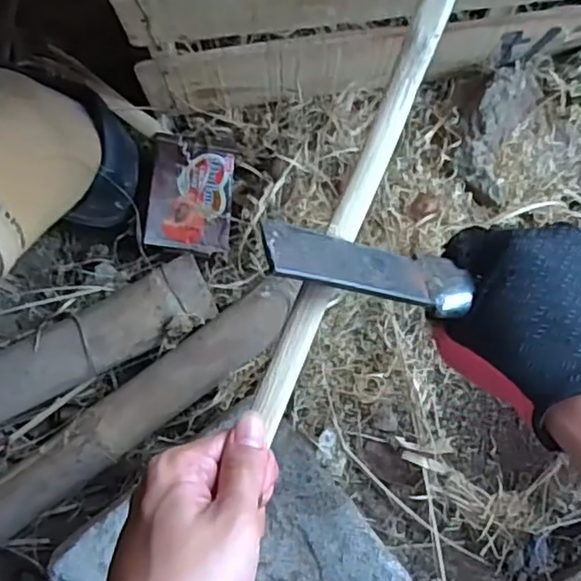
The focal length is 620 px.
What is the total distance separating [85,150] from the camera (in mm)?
495

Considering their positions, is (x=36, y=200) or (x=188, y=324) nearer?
(x=36, y=200)

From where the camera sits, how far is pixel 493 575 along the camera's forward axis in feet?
1.723

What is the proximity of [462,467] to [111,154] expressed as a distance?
39.4 cm

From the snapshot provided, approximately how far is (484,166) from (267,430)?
335 mm

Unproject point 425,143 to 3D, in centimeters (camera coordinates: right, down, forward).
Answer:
(11.1, -11.5, 53.0)

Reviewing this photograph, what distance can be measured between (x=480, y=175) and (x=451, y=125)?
0.152 ft

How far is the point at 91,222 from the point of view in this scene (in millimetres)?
539

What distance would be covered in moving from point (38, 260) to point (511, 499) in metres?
0.460

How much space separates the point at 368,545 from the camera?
0.433m

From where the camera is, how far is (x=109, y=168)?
50.3 cm

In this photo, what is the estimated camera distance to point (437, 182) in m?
0.534

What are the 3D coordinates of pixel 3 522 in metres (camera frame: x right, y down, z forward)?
(-0.229, 0.187, 0.484)

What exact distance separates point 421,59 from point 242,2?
0.123m

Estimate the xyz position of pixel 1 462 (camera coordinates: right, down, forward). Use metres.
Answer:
(-0.241, 0.147, 0.515)

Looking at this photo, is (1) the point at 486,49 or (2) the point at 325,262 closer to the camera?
(2) the point at 325,262

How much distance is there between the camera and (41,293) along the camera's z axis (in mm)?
569

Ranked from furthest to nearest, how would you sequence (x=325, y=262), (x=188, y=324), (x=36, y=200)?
(x=188, y=324) → (x=36, y=200) → (x=325, y=262)

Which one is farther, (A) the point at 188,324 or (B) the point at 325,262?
(A) the point at 188,324

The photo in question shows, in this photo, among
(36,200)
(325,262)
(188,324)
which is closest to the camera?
(325,262)

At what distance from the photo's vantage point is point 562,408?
0.302 m

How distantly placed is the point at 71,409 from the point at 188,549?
12.83 inches

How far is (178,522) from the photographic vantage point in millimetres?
247
